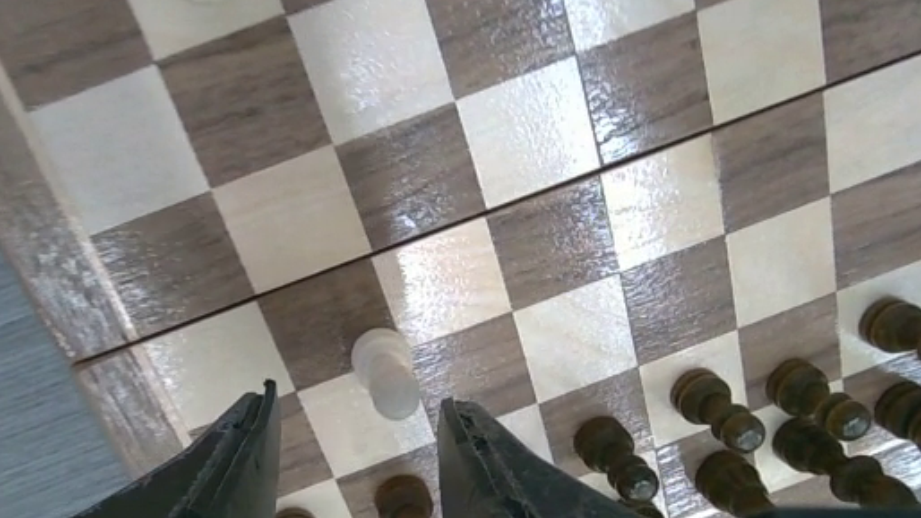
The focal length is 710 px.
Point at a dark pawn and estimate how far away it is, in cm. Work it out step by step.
Position in the image: (701, 395)
Endpoints: (681, 377), (754, 449)
Size in the image = sqrt((754 - 681)**2 + (449 - 377)**2) = 103 px
Actual size ~ 2.7 cm
Depth = focal length * actual size / size in the image = 710 * 2.7 / 103 = 18.6 cm
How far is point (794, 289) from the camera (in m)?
0.197
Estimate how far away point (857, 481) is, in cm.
18.8
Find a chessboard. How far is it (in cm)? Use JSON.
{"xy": [597, 144], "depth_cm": 17.3}
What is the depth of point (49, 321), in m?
0.171
